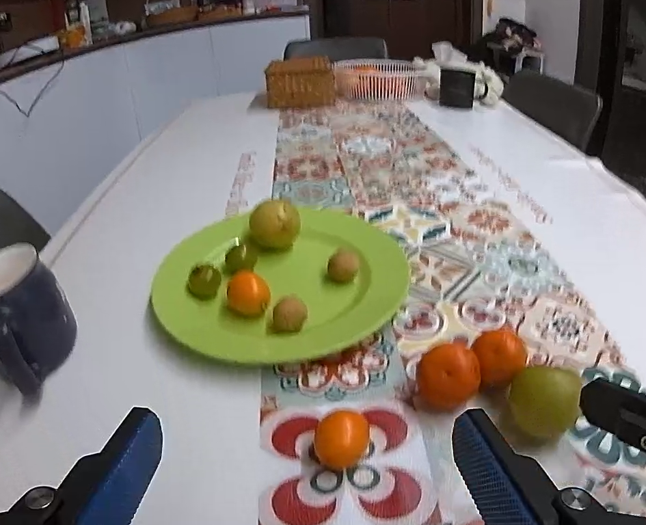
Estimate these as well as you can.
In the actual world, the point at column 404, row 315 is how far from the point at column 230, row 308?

approx 14 cm

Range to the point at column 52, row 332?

Roughly 28 cm from the viewpoint.

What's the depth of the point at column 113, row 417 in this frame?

That's 25 cm.

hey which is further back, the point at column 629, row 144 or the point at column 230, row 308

The point at column 629, row 144 is more distant.

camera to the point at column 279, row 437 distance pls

24 cm from the camera.

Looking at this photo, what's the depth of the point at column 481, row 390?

The camera is 26 cm from the point at column 481, row 390.

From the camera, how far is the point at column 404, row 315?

Close to 33 cm.

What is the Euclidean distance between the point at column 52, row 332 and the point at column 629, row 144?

roughly 248 cm

